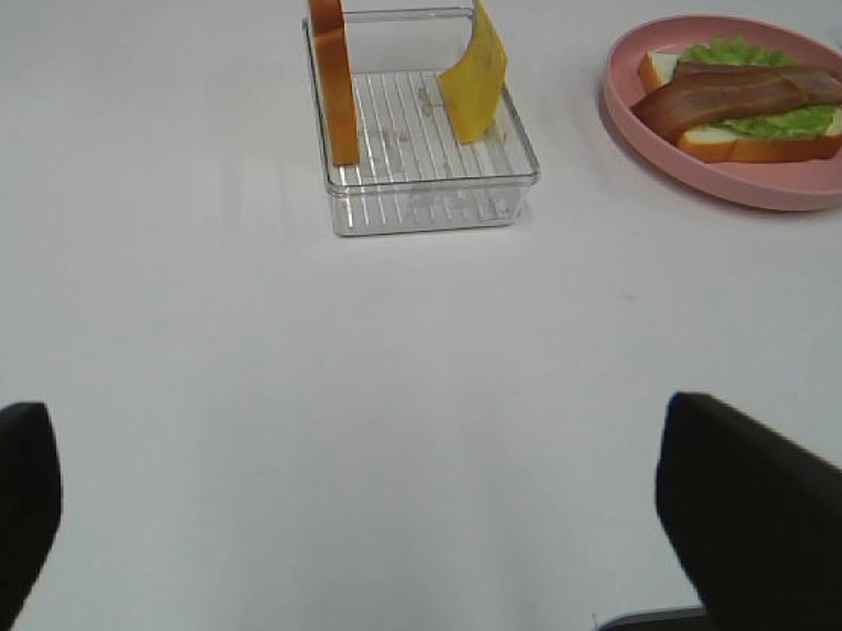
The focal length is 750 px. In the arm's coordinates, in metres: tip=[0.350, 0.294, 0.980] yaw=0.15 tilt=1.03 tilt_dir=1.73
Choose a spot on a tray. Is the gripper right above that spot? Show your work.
Tray: pixel (430, 204)
Where the gripper would land: below the picture
Offset right in the picture ≈ 0.049 m
Offset up in the picture ≈ 0.263 m
Picture right, in the arm's axes = (cos(yaw), sin(yaw)) = (cos(0.15), sin(0.15)) = (0.989, 0.149)
Picture up, in the arm's axes = (-sin(yaw), cos(yaw)) = (-0.149, 0.989)
Move = offset right × picture right + offset up × picture up = 0.049 × (0.989, 0.149) + 0.263 × (-0.149, 0.989) = (0.009, 0.267) m
New position = tip + move = (0.350, 0.294) + (0.009, 0.267) = (0.359, 0.561) m
Length of the move = √(0.009² + 0.267²) = 0.267 m
Lined up (within 0.02 m)? 0.267 ≥ 0.02, so no
